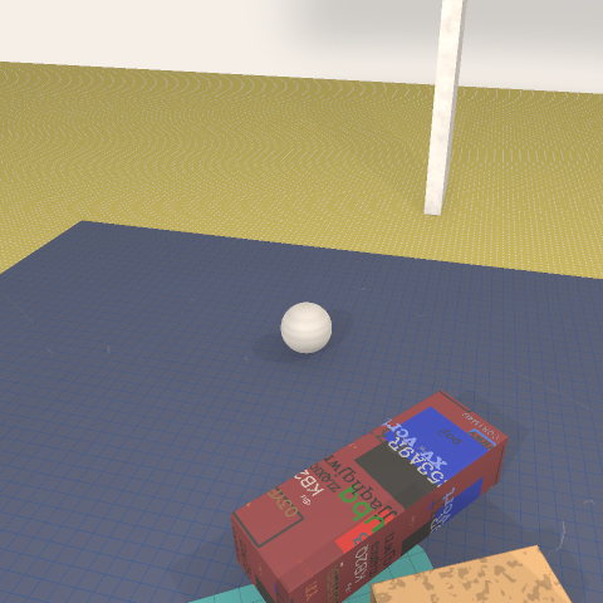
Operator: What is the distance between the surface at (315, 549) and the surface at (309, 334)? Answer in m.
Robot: 0.159
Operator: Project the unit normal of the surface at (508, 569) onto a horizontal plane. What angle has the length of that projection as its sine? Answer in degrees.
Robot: 0
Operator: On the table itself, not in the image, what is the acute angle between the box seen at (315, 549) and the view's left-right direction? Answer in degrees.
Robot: 35
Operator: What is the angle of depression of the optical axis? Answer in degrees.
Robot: 32
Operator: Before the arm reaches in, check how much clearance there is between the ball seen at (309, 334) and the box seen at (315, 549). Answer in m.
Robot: 0.093
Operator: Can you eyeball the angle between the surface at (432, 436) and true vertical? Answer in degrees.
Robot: 90
